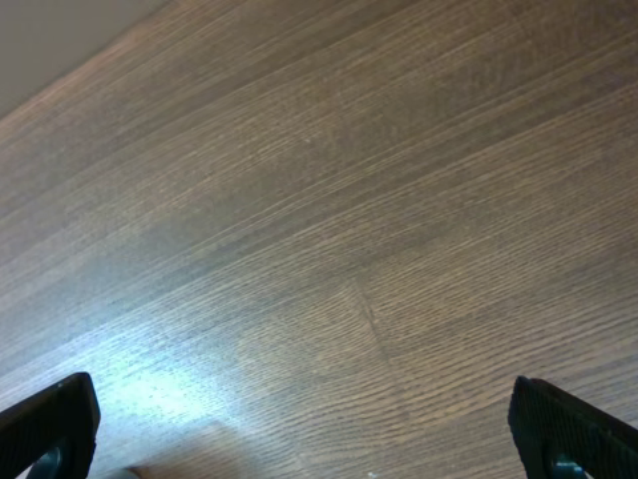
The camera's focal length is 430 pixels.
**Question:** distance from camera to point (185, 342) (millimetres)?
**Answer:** 311 mm

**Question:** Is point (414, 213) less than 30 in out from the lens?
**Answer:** yes

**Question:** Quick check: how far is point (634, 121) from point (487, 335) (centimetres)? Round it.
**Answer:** 15 cm

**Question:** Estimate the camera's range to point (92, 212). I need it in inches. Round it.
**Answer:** 14 in

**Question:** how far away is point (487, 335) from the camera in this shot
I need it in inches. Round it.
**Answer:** 10 in

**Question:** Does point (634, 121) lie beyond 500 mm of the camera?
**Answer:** no

